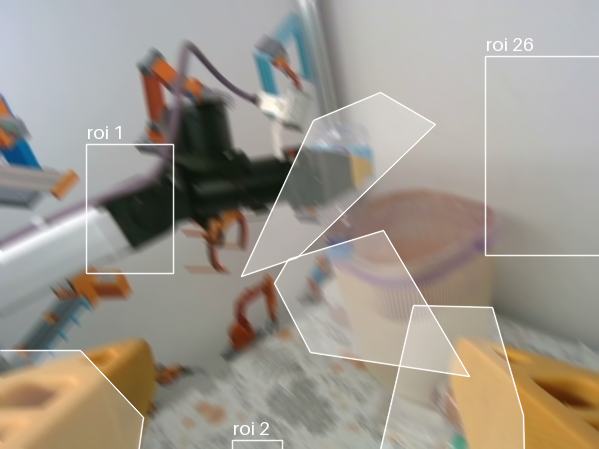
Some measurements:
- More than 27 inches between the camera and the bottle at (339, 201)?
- Nope.
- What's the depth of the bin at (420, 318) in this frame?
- 21.0 inches.
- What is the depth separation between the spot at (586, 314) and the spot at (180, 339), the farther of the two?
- 6.6 inches.
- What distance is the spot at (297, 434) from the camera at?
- 25.0 inches.
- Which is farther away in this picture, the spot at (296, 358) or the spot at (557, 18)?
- The spot at (296, 358).
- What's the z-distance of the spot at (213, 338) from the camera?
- 35.0 inches.
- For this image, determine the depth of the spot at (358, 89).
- 36.1 inches.
